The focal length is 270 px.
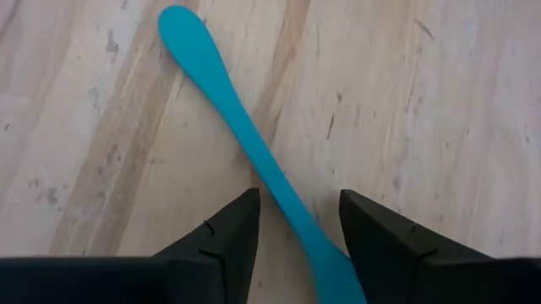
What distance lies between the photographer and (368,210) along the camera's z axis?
0.083 meters

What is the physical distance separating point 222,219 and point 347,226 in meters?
0.046

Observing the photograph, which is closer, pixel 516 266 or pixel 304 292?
pixel 516 266

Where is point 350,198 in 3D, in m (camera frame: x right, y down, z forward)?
(0.027, 0.016, 0.093)

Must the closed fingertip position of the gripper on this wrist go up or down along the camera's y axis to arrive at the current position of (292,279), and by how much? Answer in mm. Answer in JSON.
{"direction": "down", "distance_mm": 29}

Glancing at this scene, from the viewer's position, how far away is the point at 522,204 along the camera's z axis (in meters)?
0.110

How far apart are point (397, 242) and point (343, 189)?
1.54 inches

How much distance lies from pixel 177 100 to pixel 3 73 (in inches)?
2.38

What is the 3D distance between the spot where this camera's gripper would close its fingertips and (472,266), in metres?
0.069

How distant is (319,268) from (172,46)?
98 millimetres

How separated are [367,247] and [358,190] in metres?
0.027

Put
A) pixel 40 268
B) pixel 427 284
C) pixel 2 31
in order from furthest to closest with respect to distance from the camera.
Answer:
pixel 2 31, pixel 427 284, pixel 40 268

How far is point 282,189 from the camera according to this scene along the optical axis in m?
0.099

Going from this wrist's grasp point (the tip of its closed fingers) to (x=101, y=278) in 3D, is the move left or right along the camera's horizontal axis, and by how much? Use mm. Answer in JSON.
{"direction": "left", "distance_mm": 32}

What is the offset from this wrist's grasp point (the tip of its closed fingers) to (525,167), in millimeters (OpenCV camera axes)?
(93, -12, 1)

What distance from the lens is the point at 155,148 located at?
100 mm

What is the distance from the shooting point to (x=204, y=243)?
61mm

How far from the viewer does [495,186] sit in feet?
0.358

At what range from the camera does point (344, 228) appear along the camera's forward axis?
9.9 cm

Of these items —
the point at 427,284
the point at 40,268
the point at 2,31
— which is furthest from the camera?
the point at 2,31

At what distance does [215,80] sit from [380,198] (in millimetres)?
77

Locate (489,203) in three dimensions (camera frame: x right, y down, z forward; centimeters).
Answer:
(8.8, 2.0, 10.9)

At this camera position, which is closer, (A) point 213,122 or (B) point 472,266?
(B) point 472,266

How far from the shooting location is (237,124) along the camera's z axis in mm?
100

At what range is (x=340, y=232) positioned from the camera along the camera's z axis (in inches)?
4.08

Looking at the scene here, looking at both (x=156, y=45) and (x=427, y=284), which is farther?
(x=156, y=45)

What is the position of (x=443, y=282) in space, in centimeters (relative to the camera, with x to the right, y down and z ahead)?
(3.2, 2.4, 5.0)
